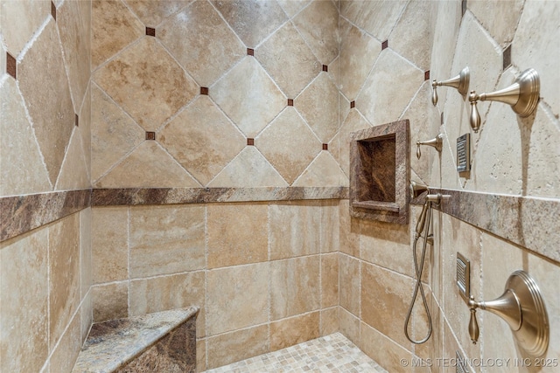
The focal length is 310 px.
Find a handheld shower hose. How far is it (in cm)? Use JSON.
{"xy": [418, 268], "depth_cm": 148.8}
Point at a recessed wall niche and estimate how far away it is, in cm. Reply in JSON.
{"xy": [381, 173], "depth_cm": 185.5}
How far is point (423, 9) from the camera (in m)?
1.499
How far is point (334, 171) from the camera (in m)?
2.002
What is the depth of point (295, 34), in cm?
188.9
